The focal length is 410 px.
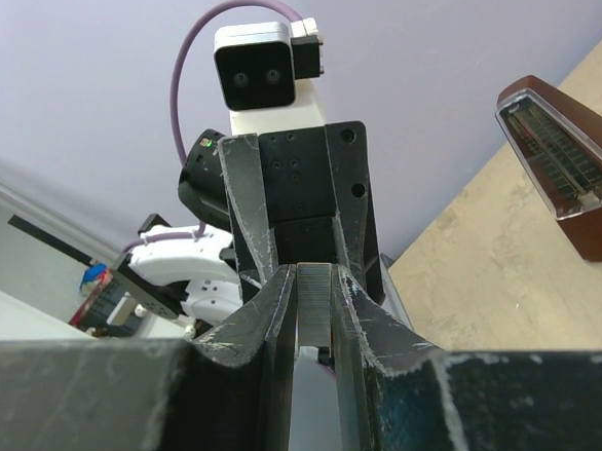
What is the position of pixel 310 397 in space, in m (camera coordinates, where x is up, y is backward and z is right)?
(-0.319, -0.751, 0.019)

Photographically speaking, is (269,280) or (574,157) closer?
(269,280)

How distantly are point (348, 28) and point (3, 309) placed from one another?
302.8cm

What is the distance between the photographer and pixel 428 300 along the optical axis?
0.628 metres

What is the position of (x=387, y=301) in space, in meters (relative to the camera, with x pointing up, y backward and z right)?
(-0.135, -0.715, 0.155)

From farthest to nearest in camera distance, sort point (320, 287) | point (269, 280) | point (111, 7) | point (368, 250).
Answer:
point (111, 7)
point (368, 250)
point (320, 287)
point (269, 280)

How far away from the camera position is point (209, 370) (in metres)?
0.043

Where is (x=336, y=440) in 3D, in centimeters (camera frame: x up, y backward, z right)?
(-32.9, -61.5, 5.5)

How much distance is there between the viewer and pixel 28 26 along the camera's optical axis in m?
0.640

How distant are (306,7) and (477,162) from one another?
40.5cm

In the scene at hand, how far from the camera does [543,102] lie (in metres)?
0.352

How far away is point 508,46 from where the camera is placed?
2.157 feet

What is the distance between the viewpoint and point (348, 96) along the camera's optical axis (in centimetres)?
68.9

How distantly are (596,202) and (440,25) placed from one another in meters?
0.411

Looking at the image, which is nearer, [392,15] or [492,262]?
[492,262]

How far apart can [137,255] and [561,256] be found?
0.507 m

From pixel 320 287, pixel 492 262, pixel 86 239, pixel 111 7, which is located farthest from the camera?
pixel 86 239

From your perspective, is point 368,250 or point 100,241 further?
point 100,241

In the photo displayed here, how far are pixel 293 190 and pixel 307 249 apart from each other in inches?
1.35

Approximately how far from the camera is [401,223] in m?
0.784

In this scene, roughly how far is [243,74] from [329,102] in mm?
495

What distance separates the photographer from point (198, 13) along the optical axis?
63.5 cm

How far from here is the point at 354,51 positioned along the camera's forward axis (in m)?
0.662
